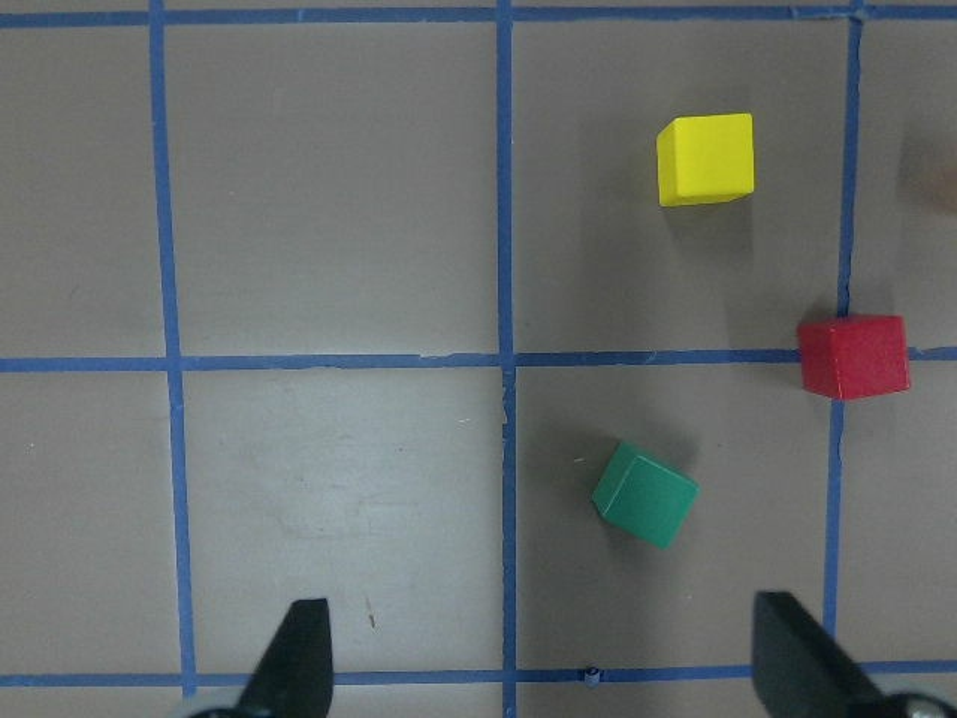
Tell me the sideways offset of the red block relative to the end effector.
=> Probably 228 mm to the right.
vertical offset of the red block from the tool axis in the gripper's frame?
=> Jog 29 mm up.
For the next grasp on the green cube, shift left or shift right?
=> I'm going with right.
Would the hand remain short of the green cube following a 200 mm forward move along its axis?
=> yes
What's the along-axis gap between the gripper tips and the red block?
=> 297 mm.
